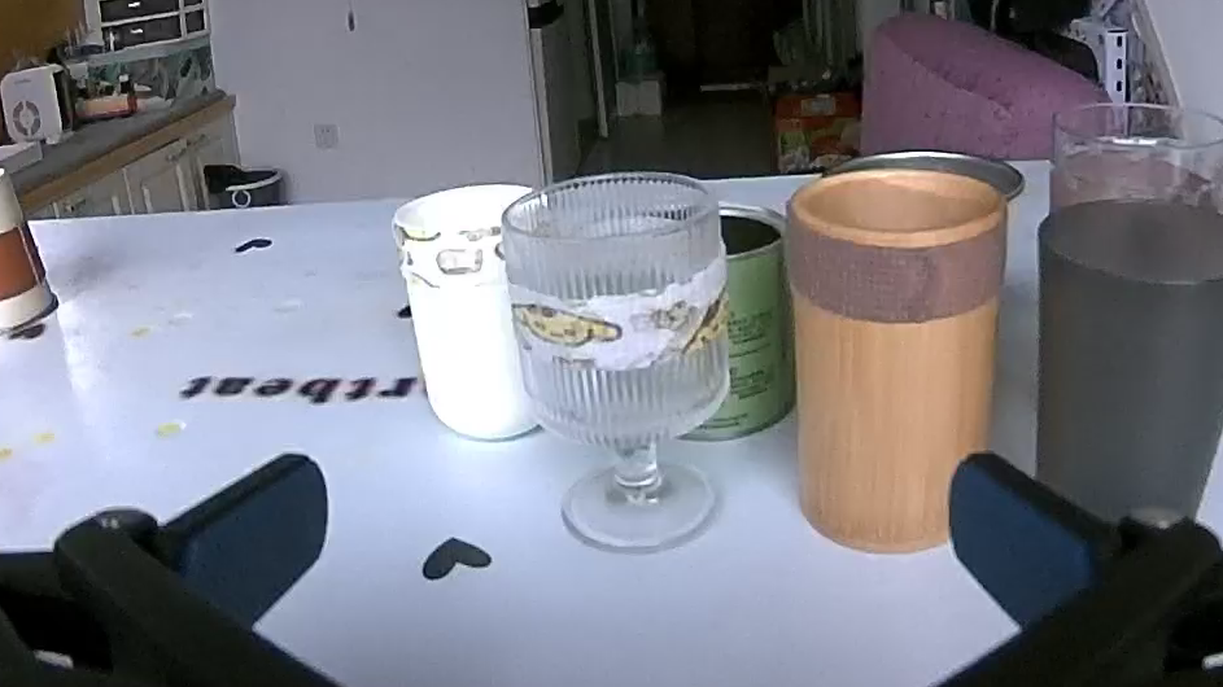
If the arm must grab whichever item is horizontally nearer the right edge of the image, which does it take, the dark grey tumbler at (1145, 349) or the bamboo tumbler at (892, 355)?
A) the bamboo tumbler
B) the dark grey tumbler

B

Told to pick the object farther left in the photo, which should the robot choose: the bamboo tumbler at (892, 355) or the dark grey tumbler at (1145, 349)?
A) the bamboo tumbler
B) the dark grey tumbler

A

